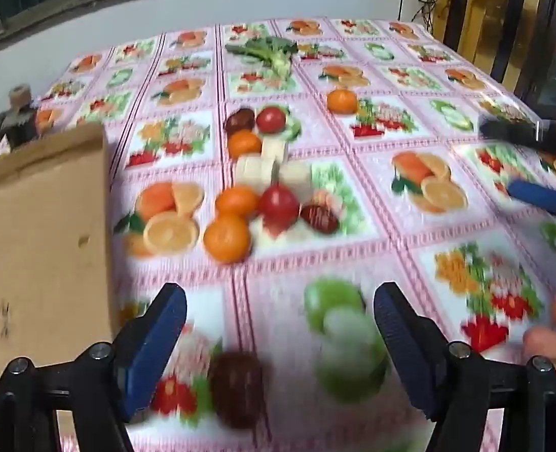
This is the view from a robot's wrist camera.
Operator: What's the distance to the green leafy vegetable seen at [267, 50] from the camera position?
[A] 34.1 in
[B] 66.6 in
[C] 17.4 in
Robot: C
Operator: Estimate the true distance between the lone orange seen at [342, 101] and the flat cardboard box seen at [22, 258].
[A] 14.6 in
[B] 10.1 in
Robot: A
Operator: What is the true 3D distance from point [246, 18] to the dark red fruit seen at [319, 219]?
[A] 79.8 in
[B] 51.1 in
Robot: B
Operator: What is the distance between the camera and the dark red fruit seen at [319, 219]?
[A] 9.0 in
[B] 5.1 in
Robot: A
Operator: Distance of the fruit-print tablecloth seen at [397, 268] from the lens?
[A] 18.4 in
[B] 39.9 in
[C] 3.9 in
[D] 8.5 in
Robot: D
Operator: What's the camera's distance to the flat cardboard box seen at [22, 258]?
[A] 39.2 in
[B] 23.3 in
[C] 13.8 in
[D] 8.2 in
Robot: D
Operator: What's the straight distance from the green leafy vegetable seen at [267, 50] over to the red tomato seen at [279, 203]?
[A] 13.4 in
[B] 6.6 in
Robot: A
